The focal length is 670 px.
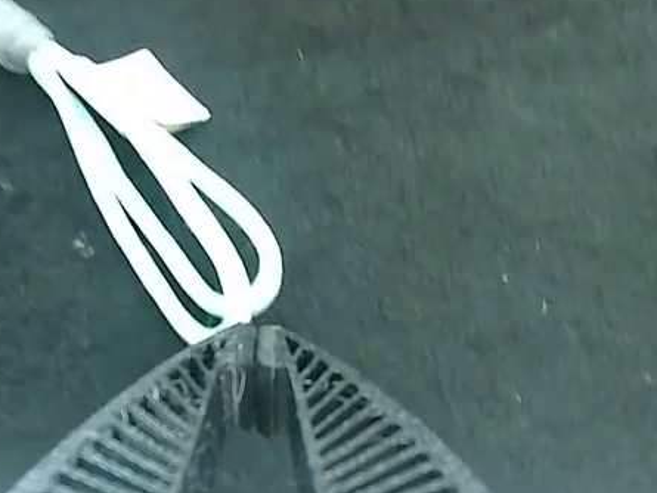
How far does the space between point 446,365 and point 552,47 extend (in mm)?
108

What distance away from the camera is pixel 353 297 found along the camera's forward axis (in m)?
0.189

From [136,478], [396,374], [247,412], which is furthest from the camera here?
[396,374]

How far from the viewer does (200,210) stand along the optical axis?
0.178m

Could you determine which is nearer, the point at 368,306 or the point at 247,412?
the point at 247,412

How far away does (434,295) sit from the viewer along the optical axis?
0.188m

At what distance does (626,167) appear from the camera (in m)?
0.199

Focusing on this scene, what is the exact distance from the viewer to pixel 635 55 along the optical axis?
0.214 metres

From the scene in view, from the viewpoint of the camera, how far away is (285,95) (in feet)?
0.711

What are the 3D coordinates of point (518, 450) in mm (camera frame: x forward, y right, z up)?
(172, 47, -51)

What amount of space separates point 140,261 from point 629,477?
13.8cm

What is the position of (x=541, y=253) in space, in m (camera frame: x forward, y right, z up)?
(0.191, 0.058, -0.002)

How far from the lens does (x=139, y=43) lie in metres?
0.231

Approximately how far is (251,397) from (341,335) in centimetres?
6.3

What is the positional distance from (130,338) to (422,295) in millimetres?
84

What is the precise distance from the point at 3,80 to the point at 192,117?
7.6cm

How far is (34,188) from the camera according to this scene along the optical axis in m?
0.211

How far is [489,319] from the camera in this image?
7.27 inches

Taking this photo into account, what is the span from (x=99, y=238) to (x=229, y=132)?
5.3 cm

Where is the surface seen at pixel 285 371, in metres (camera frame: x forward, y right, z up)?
(0.120, -0.008, -0.022)

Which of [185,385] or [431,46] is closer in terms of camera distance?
[185,385]

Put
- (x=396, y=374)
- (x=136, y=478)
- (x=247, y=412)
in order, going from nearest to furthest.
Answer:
(x=136, y=478) < (x=247, y=412) < (x=396, y=374)
